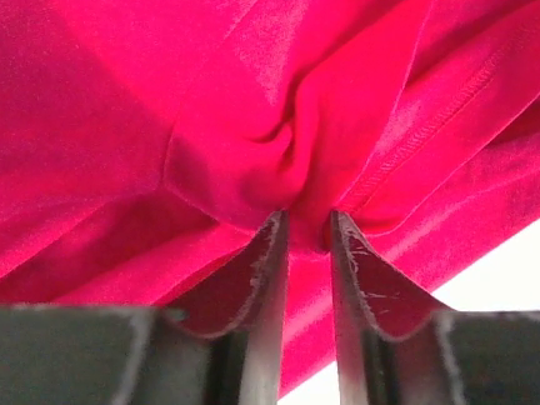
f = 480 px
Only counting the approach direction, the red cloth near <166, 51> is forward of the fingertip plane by 0.025m.
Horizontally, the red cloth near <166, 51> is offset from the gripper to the left.
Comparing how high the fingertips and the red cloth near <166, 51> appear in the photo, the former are lower.
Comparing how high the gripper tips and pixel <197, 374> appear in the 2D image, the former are higher.
